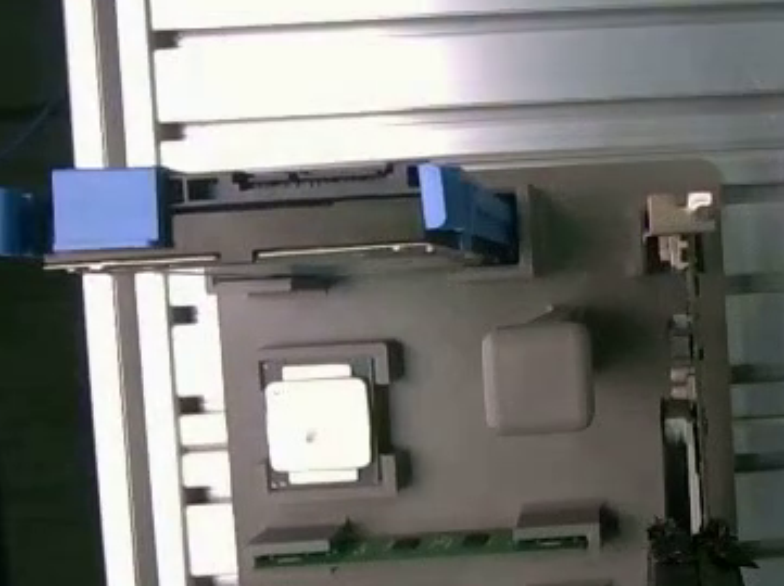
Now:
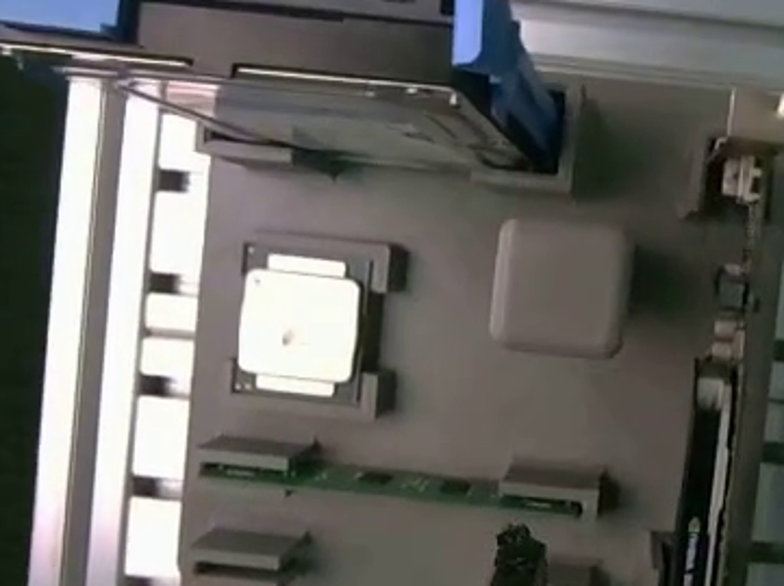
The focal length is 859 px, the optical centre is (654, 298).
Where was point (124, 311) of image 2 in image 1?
[161, 434]
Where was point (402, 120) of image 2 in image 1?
[387, 260]
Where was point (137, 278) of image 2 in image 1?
[168, 404]
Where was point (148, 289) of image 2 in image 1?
[179, 412]
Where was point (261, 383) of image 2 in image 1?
[294, 479]
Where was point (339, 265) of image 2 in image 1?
[345, 367]
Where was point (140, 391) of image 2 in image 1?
[186, 502]
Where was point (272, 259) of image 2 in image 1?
[285, 371]
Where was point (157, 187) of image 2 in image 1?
[172, 322]
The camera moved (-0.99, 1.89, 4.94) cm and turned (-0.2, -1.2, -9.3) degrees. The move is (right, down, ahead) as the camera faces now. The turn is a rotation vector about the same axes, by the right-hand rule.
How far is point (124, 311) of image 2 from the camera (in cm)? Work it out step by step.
Match in image 1: (161, 434)
Lens distortion: small
Without the rotation = (161, 434) rotated by (0.2, 1.2, 9.3) degrees = (170, 350)
Parallax in x = 170 − 124 = 46 px
Pixels from centre = 170 − 654 = -484 px
Depth = (focal length × move right − pixels from centre × move ahead) / parallax = (859 × (-0.99) − (-484) × 4.94) / 46 = (-850.41 − (-2390.96)) / 46 = 1540.55 / 46 = 33.5 cm
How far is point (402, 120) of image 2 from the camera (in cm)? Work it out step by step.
Match in image 1: (387, 260)
Lens distortion: small
Without the rotation = (387, 260) rotated by (0.2, 1.2, 9.3) degrees = (416, 216)
Parallax in y = 216 − 120 = 96 px
Pixels from centre = 216 − 298 = -82 px
Depth = (focal length × move down − pixels from centre × move ahead) / parallax = (859 × 1.89 − (-82) × 4.94) / 96 = (1623.51 − (-405.08)) / 96 = 2028.59 / 96 = 21.1 cm
